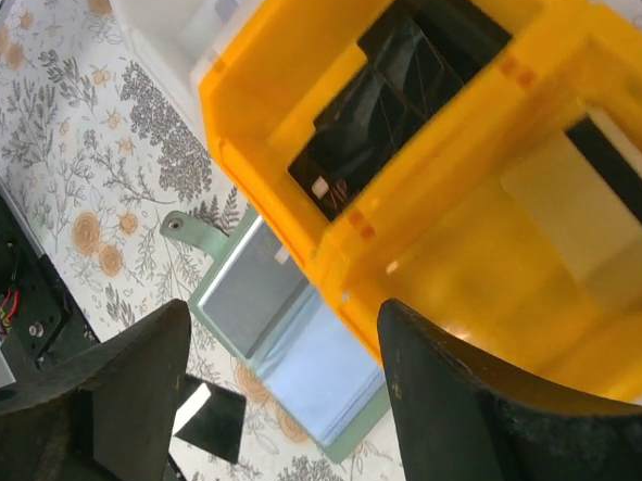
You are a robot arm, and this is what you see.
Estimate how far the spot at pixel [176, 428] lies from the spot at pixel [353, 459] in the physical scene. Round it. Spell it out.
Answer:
fifteen centimetres
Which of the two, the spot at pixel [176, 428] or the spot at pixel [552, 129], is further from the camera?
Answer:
the spot at pixel [176, 428]
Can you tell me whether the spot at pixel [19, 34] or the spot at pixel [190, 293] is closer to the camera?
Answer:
the spot at pixel [190, 293]
